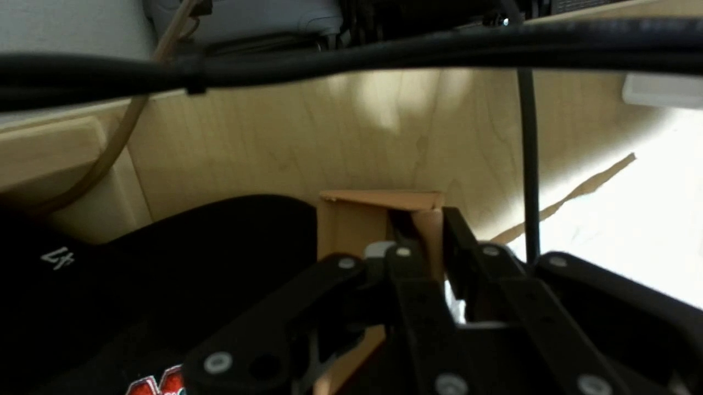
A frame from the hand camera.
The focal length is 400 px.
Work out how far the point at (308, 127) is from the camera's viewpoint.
around 8.2 inches

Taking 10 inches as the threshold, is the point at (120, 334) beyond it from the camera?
no

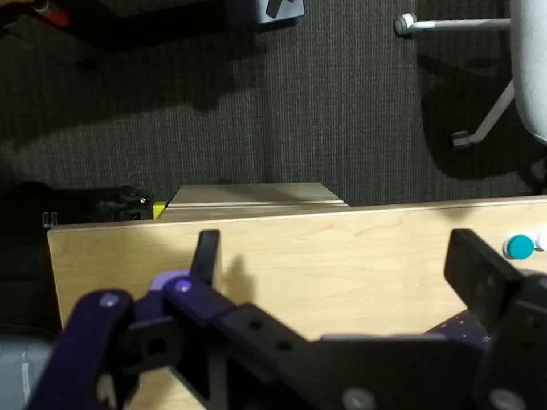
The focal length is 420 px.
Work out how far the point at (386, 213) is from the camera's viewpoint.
around 19.4 inches

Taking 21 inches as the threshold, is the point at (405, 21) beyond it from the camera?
yes

